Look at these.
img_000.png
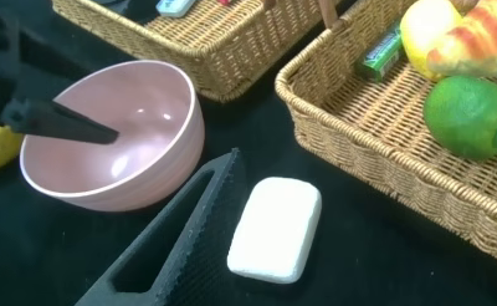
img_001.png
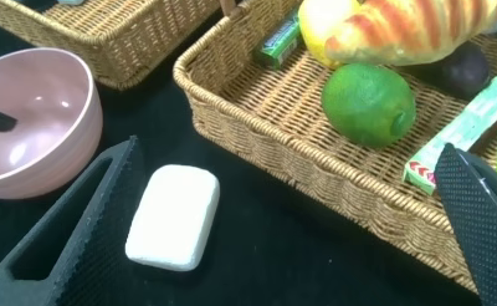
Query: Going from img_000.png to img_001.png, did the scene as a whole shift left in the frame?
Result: yes
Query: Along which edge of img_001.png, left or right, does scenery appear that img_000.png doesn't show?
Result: right
